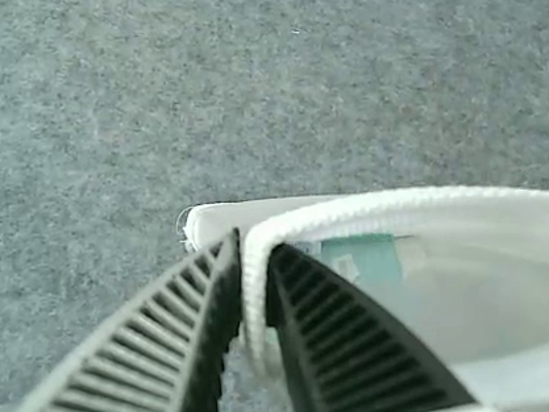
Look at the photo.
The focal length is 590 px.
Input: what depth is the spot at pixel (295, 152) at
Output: Around 33.0 cm
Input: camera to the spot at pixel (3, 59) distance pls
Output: Around 33.0 cm
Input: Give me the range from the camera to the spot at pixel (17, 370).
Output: Around 28.1 cm
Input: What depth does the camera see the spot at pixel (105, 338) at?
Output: Around 10.0 cm
